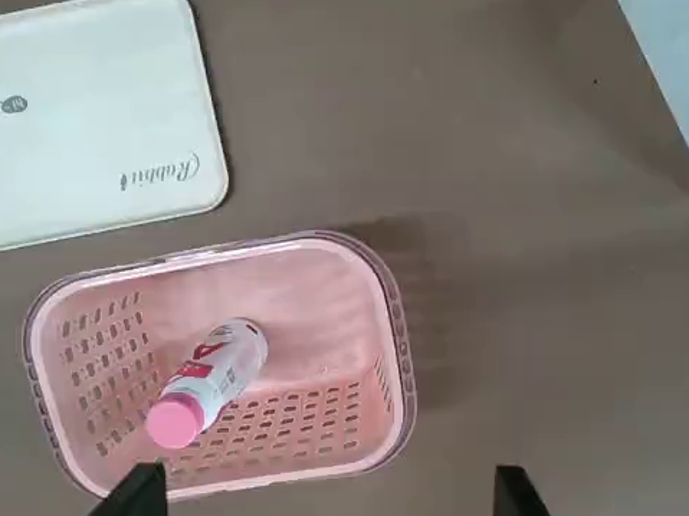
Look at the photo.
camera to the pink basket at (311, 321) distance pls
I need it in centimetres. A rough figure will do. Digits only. 60
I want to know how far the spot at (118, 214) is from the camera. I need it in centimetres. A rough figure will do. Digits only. 59
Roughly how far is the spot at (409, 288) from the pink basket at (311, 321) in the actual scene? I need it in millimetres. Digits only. 110
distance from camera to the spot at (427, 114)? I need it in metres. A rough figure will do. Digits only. 0.56
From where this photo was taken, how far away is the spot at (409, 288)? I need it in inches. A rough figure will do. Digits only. 23
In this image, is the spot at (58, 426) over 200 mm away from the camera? yes
